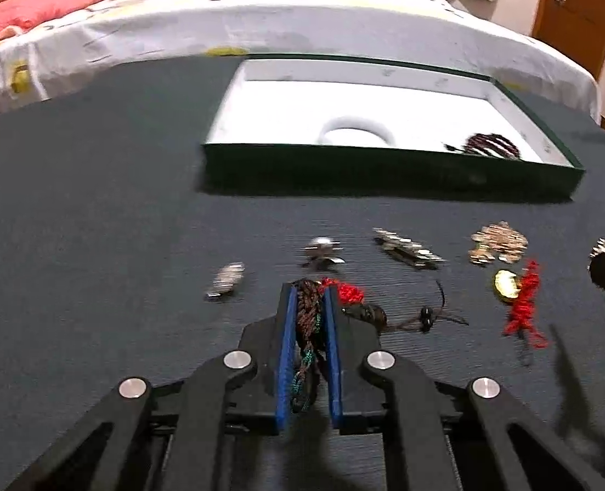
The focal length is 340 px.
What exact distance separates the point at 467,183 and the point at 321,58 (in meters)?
0.23

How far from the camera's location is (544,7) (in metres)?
1.34

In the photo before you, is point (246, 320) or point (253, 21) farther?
point (253, 21)

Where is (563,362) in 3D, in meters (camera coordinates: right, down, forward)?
(0.150, 0.073, 0.146)

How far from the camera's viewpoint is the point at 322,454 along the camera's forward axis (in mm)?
124

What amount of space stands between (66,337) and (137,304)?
0.05 m

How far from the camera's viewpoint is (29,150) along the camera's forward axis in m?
0.27

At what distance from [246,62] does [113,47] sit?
39.9cm

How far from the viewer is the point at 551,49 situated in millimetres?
569

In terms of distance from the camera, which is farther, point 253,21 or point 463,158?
point 253,21

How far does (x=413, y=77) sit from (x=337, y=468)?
16.02 inches

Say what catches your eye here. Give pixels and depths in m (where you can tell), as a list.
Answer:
- green box [421,173]: 0.227 m
- red tassel [520,297]: 0.168 m
- silver brooch [407,247]: 0.193 m
- white bangle [358,125]
- dark bead bracelet [492,146]
- ring [322,254]

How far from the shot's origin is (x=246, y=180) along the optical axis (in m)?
0.23

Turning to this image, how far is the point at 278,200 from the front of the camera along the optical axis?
227 millimetres

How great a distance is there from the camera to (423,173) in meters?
0.23

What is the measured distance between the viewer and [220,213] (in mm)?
217

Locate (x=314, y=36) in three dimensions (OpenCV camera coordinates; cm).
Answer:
(1.9, -36.3, 51.0)

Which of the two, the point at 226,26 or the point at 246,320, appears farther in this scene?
the point at 226,26
